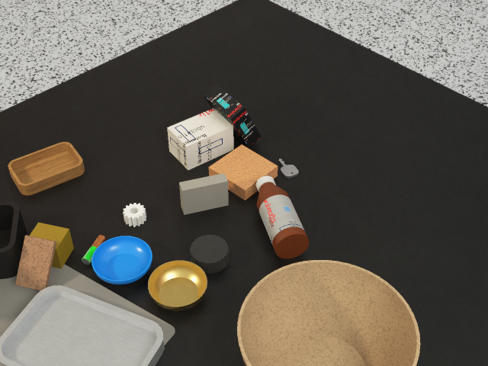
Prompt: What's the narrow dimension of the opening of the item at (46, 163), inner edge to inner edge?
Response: About 6.5 centimetres.

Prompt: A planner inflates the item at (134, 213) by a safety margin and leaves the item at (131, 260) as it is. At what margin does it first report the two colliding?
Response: About 4.1 centimetres.

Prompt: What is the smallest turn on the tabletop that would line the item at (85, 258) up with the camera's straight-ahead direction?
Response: About 20°.

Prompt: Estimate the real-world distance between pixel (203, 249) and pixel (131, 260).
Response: About 10.9 centimetres.

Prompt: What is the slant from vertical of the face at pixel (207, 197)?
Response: About 0°.

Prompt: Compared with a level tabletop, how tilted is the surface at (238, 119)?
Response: About 89°.

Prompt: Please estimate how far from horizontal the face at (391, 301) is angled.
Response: About 77°.

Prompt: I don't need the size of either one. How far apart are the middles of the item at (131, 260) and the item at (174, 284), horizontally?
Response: About 9.5 centimetres.

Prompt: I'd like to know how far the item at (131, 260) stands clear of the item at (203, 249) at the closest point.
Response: About 5.5 centimetres.

